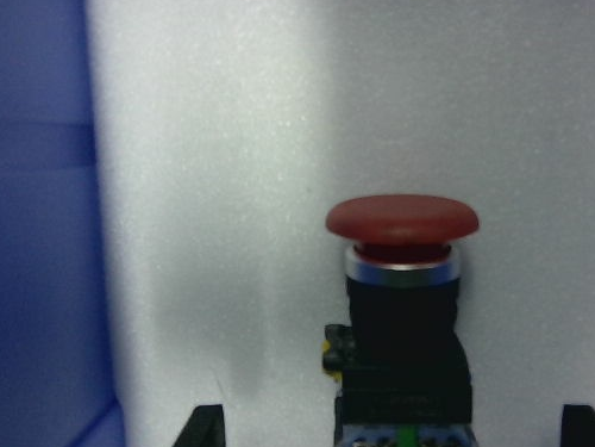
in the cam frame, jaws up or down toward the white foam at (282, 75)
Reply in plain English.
Pointing the TCP at the white foam at (282, 75) means moving it in the image up.

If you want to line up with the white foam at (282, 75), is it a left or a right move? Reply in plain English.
Aligning the TCP with the white foam at (282, 75) requires a shift to the left.

